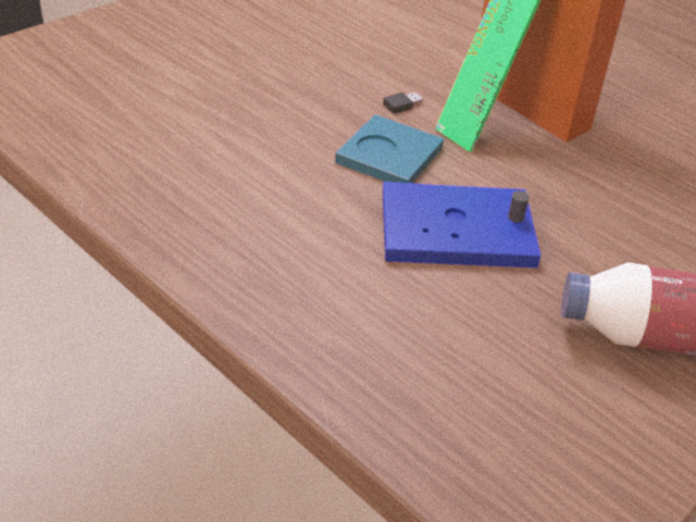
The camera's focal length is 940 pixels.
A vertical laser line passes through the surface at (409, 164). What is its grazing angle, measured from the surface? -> around 90 degrees
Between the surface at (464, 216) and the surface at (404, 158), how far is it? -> around 81 mm
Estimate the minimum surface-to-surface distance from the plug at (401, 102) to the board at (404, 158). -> around 22 mm
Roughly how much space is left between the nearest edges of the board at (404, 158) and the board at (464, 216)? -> around 7 mm
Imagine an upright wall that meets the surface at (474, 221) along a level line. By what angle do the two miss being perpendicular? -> around 0 degrees
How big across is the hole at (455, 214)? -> around 16 mm
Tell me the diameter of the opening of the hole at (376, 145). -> around 32 mm
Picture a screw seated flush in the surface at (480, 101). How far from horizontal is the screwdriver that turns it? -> around 23 degrees
